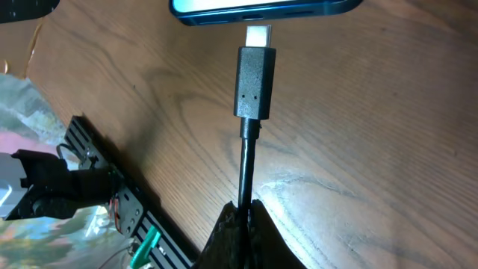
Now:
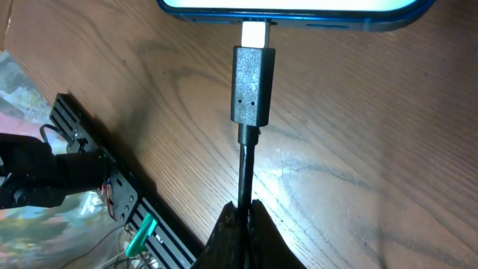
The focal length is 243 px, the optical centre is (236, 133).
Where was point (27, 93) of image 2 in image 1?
[43, 117]
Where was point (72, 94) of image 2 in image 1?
[86, 116]
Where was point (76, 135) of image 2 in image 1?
[88, 154]
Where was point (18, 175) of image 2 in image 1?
[38, 187]
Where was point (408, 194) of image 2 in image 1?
[387, 202]
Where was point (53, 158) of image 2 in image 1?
[68, 172]
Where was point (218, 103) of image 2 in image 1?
[217, 122]
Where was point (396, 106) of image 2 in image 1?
[372, 122]
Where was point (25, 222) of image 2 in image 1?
[31, 243]
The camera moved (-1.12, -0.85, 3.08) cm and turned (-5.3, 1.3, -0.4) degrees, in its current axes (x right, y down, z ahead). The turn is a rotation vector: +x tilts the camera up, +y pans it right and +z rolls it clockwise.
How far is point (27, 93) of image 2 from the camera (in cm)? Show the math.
Match in image 1: (43, 117)
Lens distortion: small
Without the rotation = (43, 117) rotated by (5.3, -1.3, 0.4) degrees = (32, 92)
Parallax in x = 32 - 27 = 5 px, too small to triangulate
Depth by eye ≈ 76.9 cm
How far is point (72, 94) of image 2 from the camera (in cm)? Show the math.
Match in image 1: (86, 116)
Lens distortion: small
Without the rotation = (86, 116) rotated by (5.3, -1.3, 0.4) degrees = (77, 92)
Parallax in x = 77 - 72 = 5 px, too small to triangulate
Depth by eye ≈ 48.7 cm
